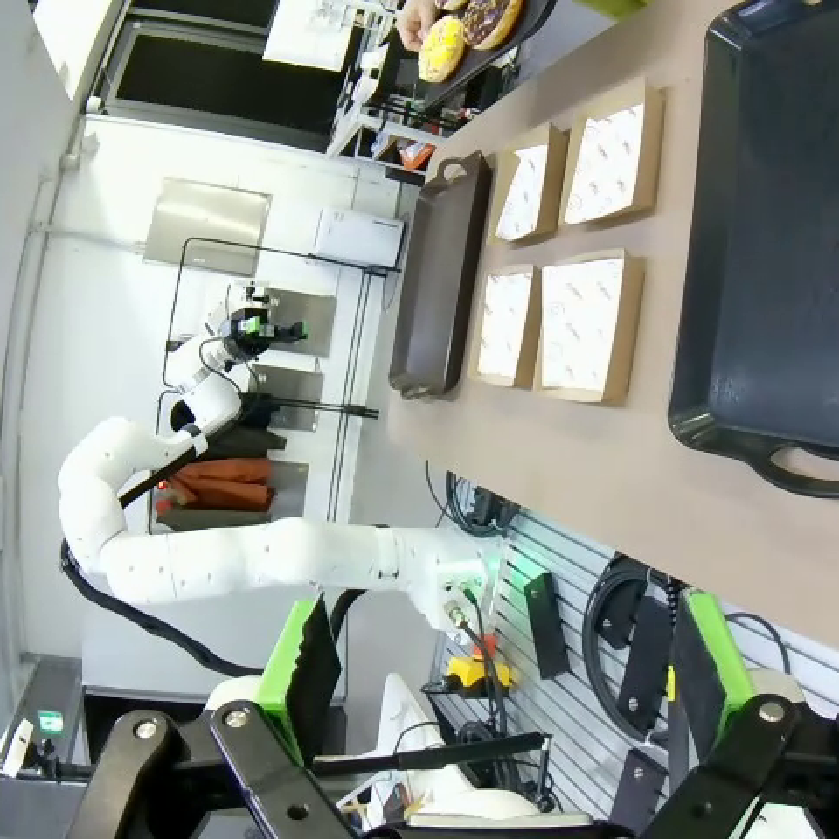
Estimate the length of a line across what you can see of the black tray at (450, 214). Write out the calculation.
Real size ≈ 40.9 cm
Edge pixels: (421, 396), (458, 160)
Size in the image = √((458 - 421)² + (396 - 160)²) = 239 px
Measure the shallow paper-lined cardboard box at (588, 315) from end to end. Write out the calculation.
Real size ≈ 15.0 cm
Edge pixels: (580, 401), (595, 253)
Size in the image = √((595 - 580)² + (401 - 253)²) = 149 px
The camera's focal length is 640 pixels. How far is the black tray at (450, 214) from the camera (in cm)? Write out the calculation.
Depth = focal length · real size / size in the image = 640 · 40.9 / 239 = 109.5 cm
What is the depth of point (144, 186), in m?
3.530
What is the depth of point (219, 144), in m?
3.703
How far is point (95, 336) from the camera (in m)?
3.528
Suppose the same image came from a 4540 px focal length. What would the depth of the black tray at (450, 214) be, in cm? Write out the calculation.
Depth = focal length · real size / size in the image = 4540 · 40.9 / 239 = 776.9 cm
